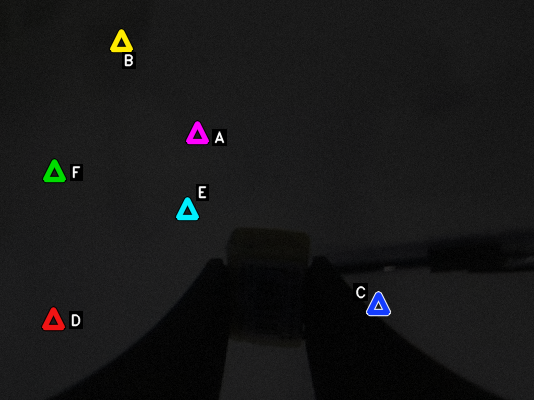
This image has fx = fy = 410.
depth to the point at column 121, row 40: 7.7 inches
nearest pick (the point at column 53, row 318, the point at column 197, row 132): the point at column 197, row 132
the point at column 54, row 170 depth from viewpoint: 8.5 inches
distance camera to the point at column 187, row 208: 8.2 inches
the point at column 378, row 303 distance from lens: 7.9 inches
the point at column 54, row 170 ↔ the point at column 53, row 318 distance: 3.3 inches
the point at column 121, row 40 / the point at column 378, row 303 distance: 7.0 inches
